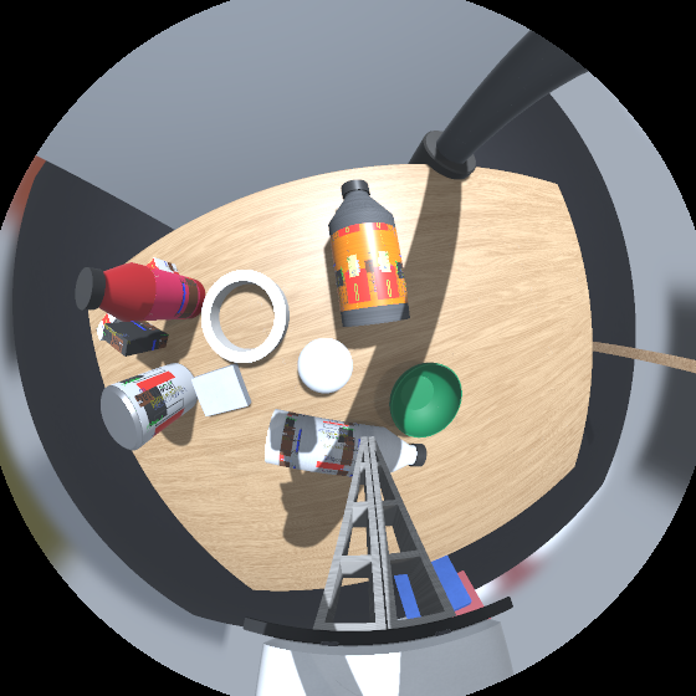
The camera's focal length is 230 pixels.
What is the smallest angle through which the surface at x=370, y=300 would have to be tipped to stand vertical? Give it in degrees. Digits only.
74

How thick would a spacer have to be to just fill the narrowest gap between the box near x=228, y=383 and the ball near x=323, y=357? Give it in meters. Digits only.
0.075

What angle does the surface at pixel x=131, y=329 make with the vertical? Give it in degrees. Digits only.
0

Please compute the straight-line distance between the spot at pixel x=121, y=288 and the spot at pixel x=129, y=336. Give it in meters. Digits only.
0.098

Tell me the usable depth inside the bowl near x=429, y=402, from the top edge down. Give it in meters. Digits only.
0.034

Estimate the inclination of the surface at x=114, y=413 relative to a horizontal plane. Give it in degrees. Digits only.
0

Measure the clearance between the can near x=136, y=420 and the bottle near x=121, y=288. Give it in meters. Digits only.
0.058

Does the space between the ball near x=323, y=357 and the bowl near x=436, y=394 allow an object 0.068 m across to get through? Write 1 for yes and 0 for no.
0

